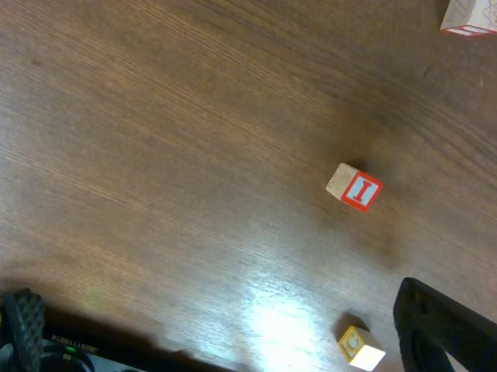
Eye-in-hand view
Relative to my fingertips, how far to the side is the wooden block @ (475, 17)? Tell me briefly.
Measured sideways from the fingers, the position of the wooden block @ (475, 17) is 20.7 cm right.
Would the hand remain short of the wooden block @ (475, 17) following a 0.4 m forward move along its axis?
nope
